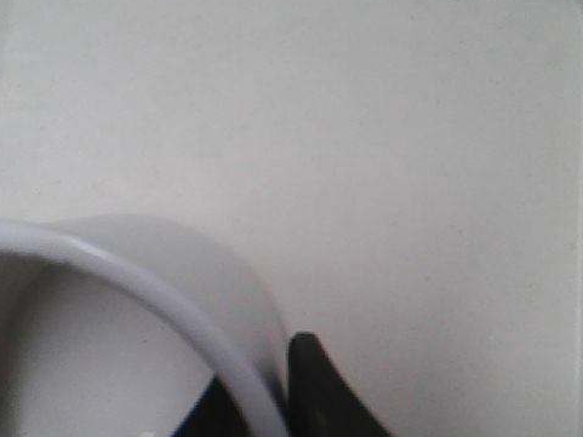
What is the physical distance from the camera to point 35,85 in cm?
18.2

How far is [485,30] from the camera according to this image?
0.21 m

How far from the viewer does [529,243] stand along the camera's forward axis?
205 millimetres

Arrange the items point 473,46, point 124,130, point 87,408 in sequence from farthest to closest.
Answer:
point 473,46 > point 124,130 > point 87,408

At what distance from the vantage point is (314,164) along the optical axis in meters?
0.20

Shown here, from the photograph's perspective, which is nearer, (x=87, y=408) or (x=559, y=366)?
(x=87, y=408)

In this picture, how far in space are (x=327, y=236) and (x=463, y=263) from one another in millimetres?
46

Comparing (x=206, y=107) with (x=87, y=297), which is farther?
(x=206, y=107)

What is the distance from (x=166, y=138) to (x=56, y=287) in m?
0.06

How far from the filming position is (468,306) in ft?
0.65

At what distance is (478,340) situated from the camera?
0.649 feet

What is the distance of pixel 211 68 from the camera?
7.59 inches

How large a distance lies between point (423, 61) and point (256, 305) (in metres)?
0.10

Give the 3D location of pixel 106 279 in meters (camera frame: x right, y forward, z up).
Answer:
(-0.027, 0.087, -0.009)

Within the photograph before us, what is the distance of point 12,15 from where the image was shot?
184mm

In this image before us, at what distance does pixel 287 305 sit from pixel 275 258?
15 millimetres

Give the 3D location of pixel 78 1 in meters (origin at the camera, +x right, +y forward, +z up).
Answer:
(-0.067, 0.188, 0.068)

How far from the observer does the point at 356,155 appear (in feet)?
0.65

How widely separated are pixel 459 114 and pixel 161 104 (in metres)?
0.10

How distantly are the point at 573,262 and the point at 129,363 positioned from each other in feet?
0.49

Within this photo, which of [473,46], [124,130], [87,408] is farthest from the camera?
[473,46]

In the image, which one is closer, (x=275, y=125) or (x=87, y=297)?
(x=87, y=297)

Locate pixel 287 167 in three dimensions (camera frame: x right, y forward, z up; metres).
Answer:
(-0.001, 0.193, 0.017)
